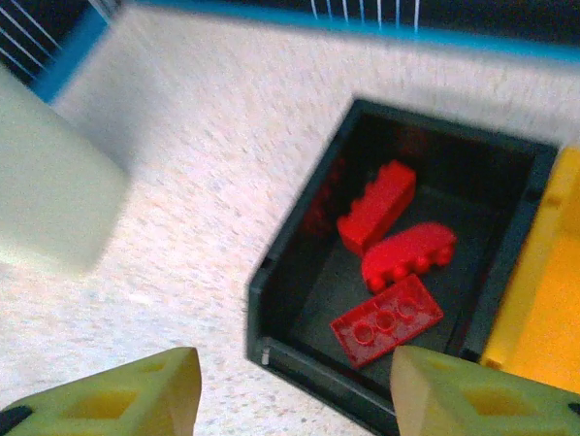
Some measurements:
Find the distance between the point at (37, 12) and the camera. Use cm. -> 48.6 cm
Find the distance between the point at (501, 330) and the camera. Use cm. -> 17.0 cm
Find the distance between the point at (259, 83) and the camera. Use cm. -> 38.3 cm
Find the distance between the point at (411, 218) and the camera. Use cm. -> 28.1 cm
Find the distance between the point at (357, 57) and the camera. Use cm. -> 36.3 cm
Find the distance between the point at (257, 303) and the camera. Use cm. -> 21.5 cm
